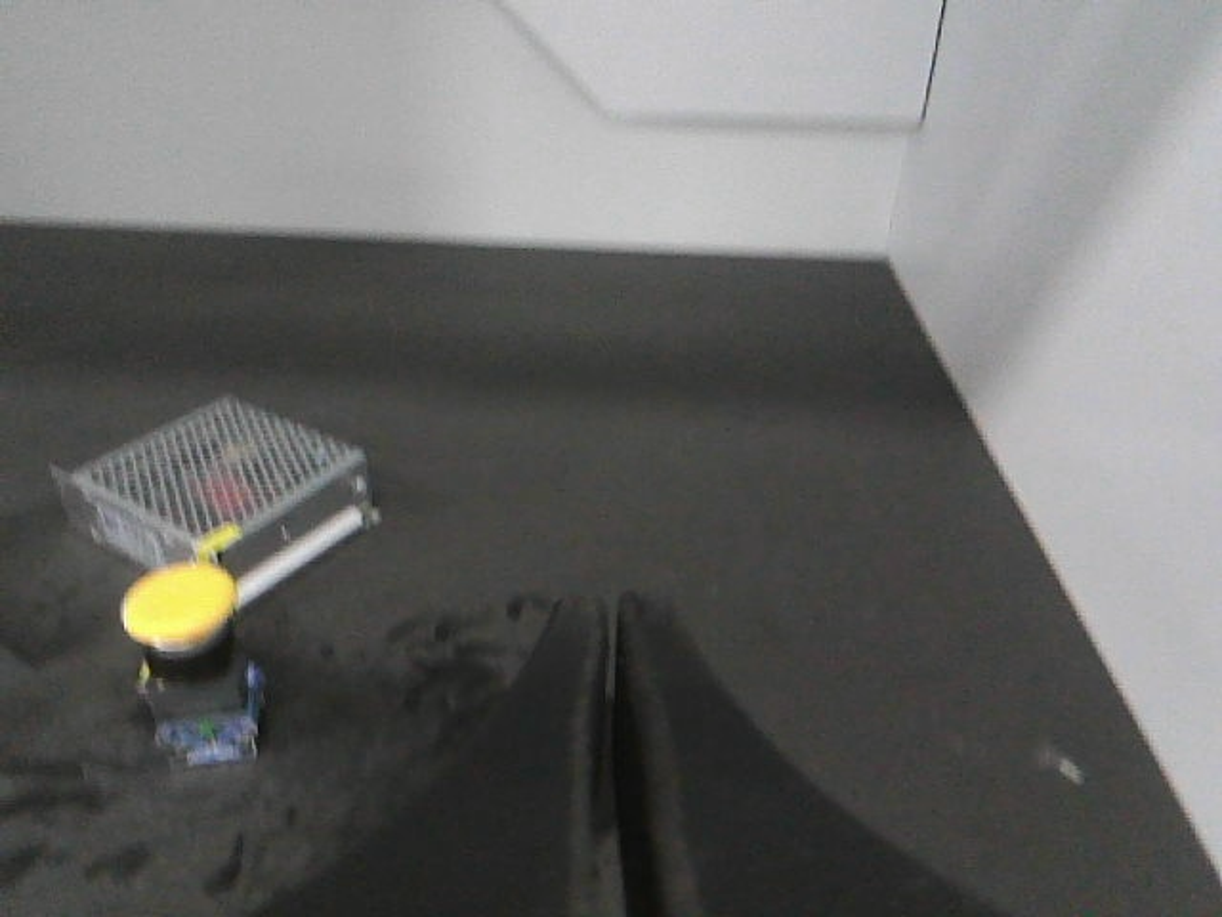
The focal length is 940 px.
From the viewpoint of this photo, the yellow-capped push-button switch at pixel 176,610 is 34cm away.
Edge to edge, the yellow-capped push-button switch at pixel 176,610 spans 4cm.
